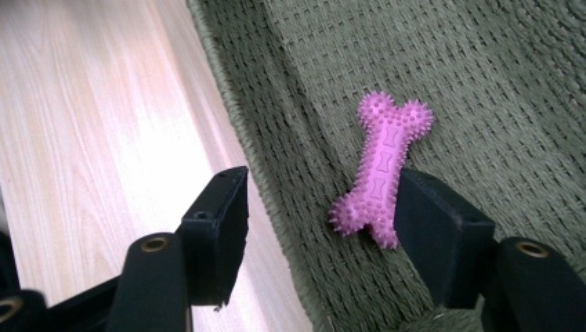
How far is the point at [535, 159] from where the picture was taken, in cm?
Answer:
About 24.2 cm
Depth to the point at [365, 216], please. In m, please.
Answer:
About 0.213 m
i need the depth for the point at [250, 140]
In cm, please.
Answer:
About 14.0 cm
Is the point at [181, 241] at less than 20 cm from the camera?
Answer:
Yes
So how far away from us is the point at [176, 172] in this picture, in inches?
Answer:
About 10.6 in
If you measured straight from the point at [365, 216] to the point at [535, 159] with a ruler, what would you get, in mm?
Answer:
About 154 mm
